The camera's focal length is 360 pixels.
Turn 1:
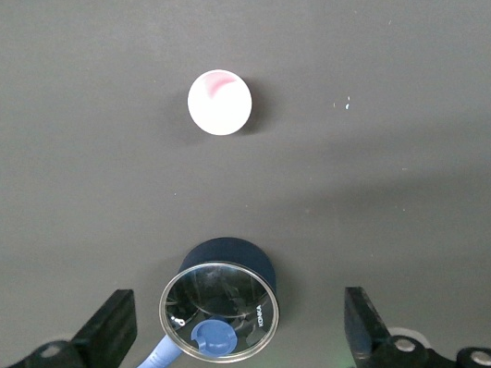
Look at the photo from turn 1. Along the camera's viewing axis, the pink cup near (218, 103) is forty-six centimetres out.
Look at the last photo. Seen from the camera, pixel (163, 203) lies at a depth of fifty-six centimetres.
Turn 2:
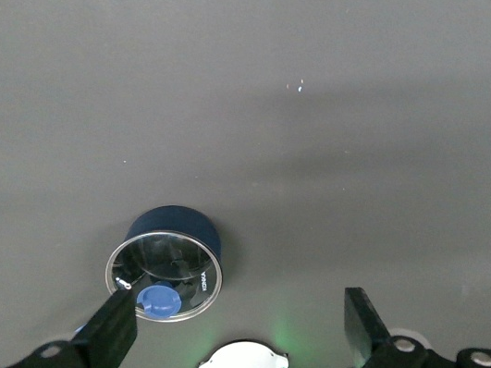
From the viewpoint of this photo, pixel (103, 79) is fifty centimetres away.
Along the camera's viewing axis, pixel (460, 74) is fifty centimetres out.
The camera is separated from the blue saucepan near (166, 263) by fifty-five centimetres.
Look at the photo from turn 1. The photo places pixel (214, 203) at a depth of fifty-five centimetres.
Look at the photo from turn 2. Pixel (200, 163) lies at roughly fifty-six centimetres from the camera.
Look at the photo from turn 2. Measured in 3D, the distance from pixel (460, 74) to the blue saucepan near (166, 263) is fifty-two centimetres.
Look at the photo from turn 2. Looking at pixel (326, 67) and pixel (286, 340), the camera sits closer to pixel (326, 67).
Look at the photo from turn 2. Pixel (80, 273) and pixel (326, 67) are fifty-three centimetres apart.
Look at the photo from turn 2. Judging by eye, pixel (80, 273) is sixty-four centimetres from the camera.
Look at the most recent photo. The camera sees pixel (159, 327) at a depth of seventy centimetres.
